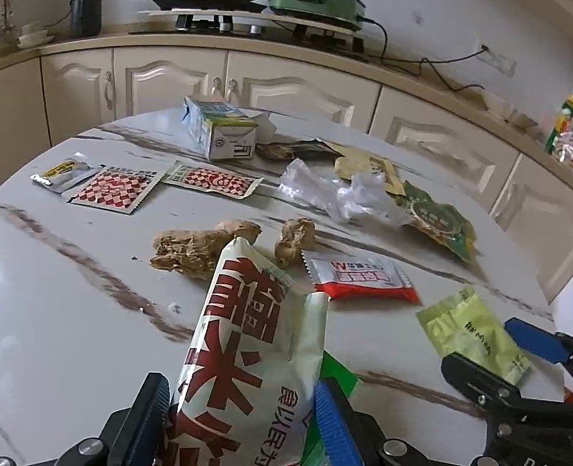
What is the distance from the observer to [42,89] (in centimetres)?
100.9

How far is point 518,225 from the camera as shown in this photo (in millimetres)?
847

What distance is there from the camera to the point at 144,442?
67 millimetres

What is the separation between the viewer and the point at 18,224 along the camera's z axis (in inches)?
8.77

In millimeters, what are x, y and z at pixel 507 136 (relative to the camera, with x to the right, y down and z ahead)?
(583, -284, 738)

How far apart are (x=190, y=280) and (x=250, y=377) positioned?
0.411 feet

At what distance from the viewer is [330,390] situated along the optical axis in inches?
3.89

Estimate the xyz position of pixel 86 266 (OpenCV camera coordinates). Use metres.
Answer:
(-0.135, 0.018, 0.203)

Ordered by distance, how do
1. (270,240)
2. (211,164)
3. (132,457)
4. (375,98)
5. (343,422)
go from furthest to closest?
(375,98), (211,164), (270,240), (343,422), (132,457)

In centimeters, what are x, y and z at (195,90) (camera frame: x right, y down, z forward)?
(-24.8, -43.0, 92.2)

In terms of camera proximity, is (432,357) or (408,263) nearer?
(432,357)

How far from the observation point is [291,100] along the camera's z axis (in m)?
0.88

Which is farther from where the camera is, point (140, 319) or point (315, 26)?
point (315, 26)

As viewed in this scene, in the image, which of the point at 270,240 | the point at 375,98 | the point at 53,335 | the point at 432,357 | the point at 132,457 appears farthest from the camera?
the point at 375,98

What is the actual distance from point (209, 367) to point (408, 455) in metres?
0.06

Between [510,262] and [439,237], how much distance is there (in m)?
0.13

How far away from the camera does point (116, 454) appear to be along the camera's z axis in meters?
0.06

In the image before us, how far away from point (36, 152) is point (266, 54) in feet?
3.25

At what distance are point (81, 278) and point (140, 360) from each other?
0.256 feet

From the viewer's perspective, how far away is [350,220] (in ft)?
1.02

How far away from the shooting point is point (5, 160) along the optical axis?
3.111 feet

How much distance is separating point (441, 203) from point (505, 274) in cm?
12.2

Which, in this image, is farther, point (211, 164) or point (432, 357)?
point (211, 164)
